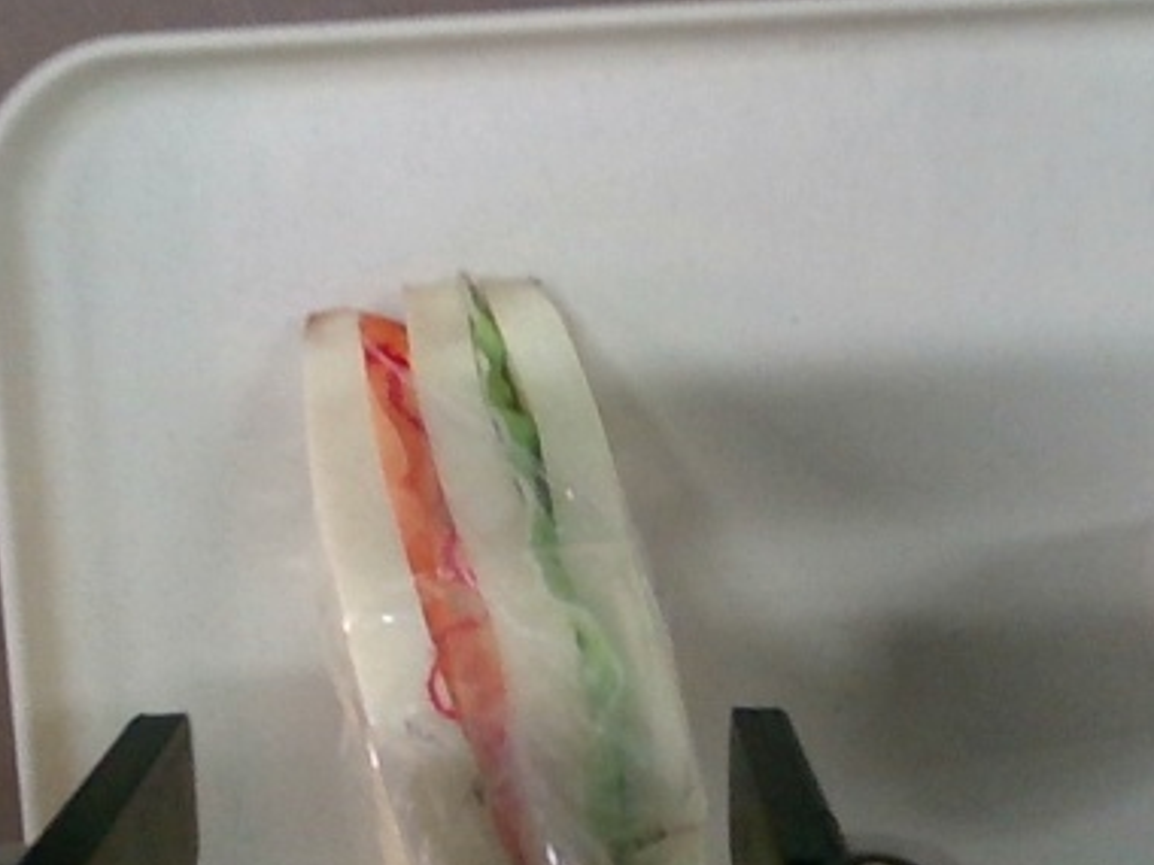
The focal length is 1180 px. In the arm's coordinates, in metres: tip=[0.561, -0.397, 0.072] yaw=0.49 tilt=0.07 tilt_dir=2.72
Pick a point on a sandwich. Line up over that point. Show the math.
Sandwich: pixel (505, 635)
Going straight down, the gripper lands at: (456, 670)
Gap right in the image ≈ 0.007 m
Gap up in the image ≈ 0.004 m
Image right, in the arm's axes = (cos(yaw), sin(yaw)) = (cos(0.49), sin(0.49)) = (0.882, 0.471)
Image up, in the arm's axes = (-sin(yaw), cos(yaw)) = (-0.471, 0.882)
Move = gap right * image right + gap up * image up = 0.007 * (0.882, 0.471) + 0.004 * (-0.471, 0.882) = (0.004, 0.007) m
Goal = tip + move = (0.561, -0.397) + (0.004, 0.007) = (0.565, -0.390) m
Distance to move = sqrt(0.004^2 + 0.007^2) = 0.008 m
Lined up already (within 0.02 m)? 0.008 < 0.02, so yes
